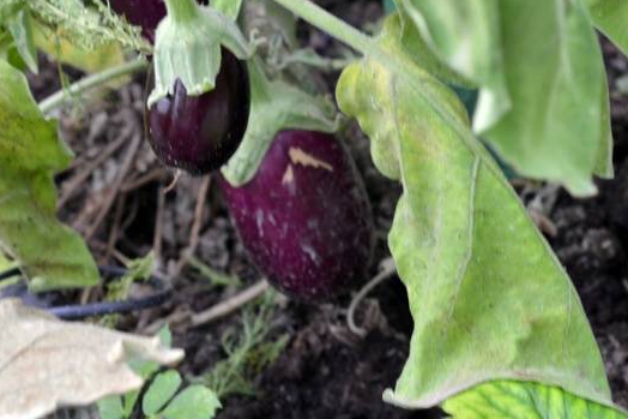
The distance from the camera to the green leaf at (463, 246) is 26.5 inches.
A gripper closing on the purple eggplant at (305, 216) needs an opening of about 2.4 inches.
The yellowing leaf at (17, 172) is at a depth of 30.7 inches.
